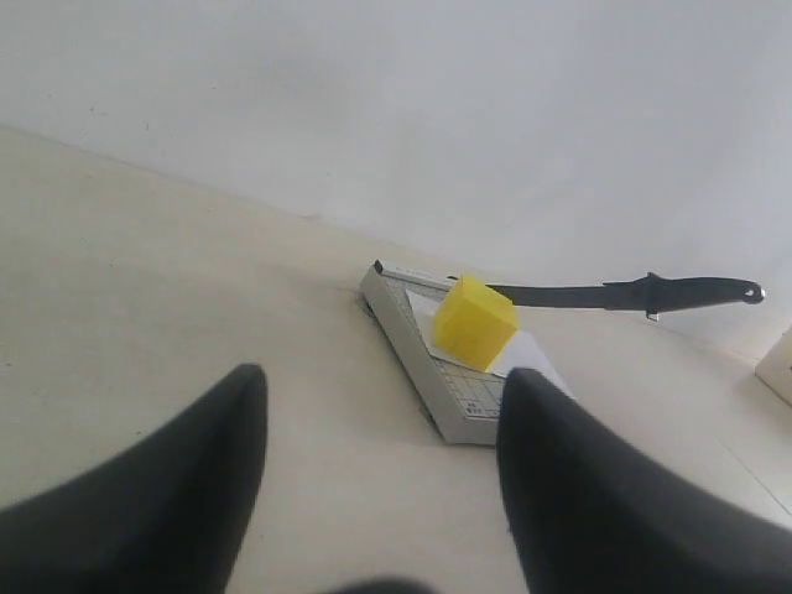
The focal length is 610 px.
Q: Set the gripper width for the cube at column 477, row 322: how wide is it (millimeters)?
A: Around 74 millimeters.
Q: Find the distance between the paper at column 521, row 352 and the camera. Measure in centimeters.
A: Around 67.4 centimeters.
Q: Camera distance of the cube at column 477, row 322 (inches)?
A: Around 22.4 inches.
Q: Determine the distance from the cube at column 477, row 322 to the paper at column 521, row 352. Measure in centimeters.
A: Around 13.1 centimeters.
